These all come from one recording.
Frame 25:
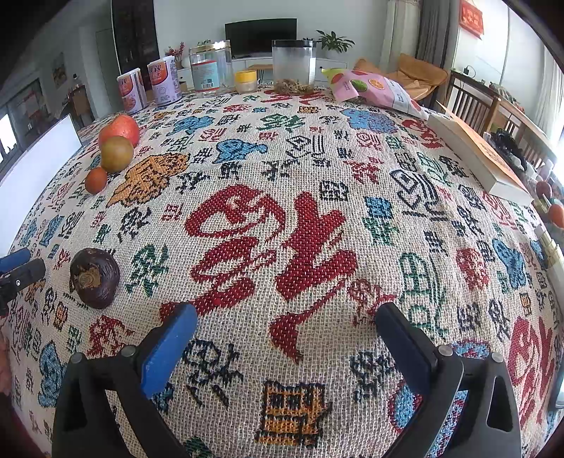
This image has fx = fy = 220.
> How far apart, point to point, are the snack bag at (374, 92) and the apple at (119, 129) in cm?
Approx. 40.1 centimeters.
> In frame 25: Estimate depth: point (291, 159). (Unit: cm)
Approx. 19.4 centimeters.
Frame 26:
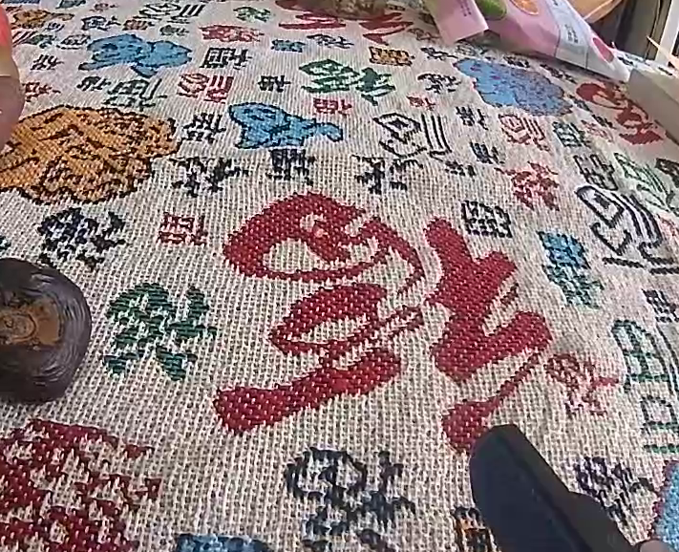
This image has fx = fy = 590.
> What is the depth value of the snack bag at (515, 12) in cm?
Approx. 44.0 centimeters.
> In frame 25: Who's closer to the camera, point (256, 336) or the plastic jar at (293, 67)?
Point (256, 336).
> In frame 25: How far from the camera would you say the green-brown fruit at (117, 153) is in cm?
Approx. 17.9 centimeters.
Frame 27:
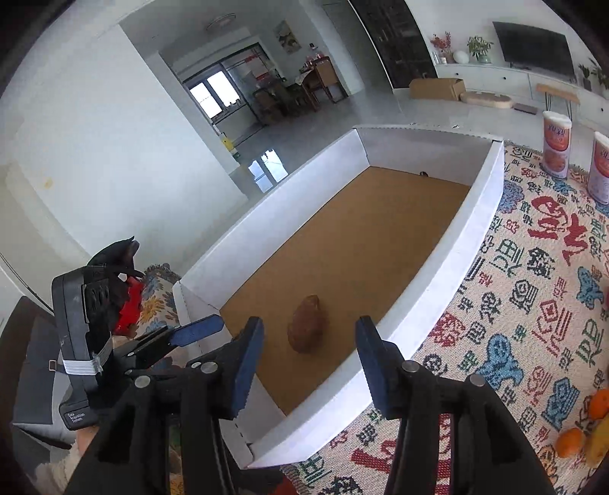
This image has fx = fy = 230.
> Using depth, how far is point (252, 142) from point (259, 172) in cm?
Approx. 186.4 centimeters.
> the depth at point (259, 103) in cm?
Approx. 417.7 centimeters.
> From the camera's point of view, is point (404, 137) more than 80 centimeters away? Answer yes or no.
No.
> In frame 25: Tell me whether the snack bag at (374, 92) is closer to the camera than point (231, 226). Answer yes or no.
No.
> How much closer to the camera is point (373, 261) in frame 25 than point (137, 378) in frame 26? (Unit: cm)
3.1 centimeters.
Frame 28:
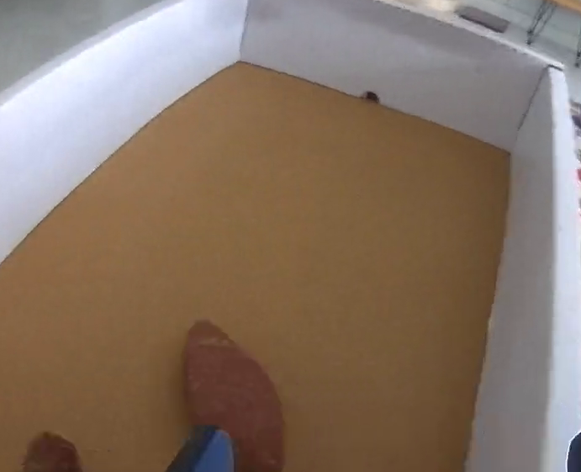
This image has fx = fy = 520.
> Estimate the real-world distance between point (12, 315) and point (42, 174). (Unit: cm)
Approx. 8.8 centimeters.
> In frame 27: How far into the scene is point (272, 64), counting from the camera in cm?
Approx. 389.8 centimeters.
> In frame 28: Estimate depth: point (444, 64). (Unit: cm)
Approx. 42.5 centimeters.
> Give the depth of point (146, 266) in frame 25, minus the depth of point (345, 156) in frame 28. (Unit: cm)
-27.4 centimeters.
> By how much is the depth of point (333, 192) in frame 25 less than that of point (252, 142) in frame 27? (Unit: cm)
365.1 centimeters.
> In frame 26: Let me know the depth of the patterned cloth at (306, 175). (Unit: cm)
Approx. 25.4 centimeters.
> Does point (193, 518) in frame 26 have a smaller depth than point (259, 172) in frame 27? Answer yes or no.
Yes.
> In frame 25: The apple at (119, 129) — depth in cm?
Approx. 19.5 centimeters.
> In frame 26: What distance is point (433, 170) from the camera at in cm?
Approx. 27.5 centimeters.
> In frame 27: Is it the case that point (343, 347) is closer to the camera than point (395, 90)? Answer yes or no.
Yes.
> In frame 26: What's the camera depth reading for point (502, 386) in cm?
Approx. 18.4 centimeters.
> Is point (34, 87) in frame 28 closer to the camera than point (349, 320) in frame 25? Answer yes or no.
No.
